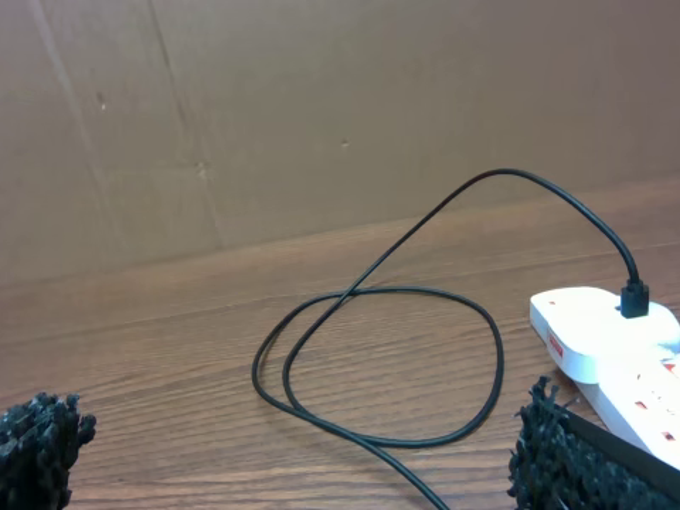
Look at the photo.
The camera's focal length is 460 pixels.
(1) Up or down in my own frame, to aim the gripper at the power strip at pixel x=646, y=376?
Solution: down
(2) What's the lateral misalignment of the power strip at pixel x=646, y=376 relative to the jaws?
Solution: right 20.8 cm
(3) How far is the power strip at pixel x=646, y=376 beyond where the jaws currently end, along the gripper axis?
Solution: approx. 15.0 cm
